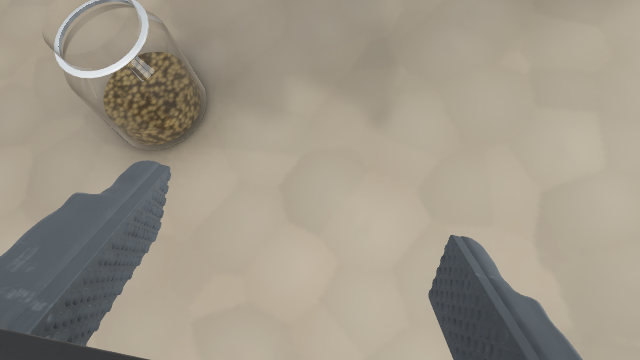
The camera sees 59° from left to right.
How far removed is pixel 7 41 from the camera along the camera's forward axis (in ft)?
1.377

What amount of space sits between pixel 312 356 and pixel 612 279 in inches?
6.05

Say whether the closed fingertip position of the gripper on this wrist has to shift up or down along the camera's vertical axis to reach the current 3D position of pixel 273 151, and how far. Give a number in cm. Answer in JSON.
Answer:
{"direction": "up", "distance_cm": 3.5}

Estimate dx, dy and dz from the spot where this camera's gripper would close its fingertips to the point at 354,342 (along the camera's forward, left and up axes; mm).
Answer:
(106, -22, -65)

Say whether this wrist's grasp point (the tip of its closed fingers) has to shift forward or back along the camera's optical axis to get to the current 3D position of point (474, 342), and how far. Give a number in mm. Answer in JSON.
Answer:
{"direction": "back", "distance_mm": 39}

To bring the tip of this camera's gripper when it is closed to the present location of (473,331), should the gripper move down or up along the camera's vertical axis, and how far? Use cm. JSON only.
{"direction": "down", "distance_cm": 2.2}

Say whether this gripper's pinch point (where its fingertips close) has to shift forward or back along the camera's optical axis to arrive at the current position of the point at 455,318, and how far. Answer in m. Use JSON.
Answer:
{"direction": "back", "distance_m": 0.021}

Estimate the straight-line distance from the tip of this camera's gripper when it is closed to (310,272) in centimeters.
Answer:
12.9

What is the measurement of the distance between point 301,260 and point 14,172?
0.665 ft

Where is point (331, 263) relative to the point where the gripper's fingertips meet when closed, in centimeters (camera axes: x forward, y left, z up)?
(12.5, -1.1, -2.8)

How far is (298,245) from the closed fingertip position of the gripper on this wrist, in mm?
133

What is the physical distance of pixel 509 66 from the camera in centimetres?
33.9

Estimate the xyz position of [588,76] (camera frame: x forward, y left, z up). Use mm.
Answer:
(327, -154, 59)

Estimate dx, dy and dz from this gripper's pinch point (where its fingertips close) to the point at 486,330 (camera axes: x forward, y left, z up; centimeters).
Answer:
(-4.4, -4.6, -2.0)

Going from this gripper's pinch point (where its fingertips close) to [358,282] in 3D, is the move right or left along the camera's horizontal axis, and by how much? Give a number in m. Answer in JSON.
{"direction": "right", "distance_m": 0.025}

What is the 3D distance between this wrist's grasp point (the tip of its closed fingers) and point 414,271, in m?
0.131

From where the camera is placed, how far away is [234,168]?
1.127 ft

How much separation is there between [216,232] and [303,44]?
0.135 meters

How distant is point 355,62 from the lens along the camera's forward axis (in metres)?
0.359

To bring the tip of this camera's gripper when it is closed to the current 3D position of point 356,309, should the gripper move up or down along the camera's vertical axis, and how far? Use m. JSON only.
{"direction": "down", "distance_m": 0.050}
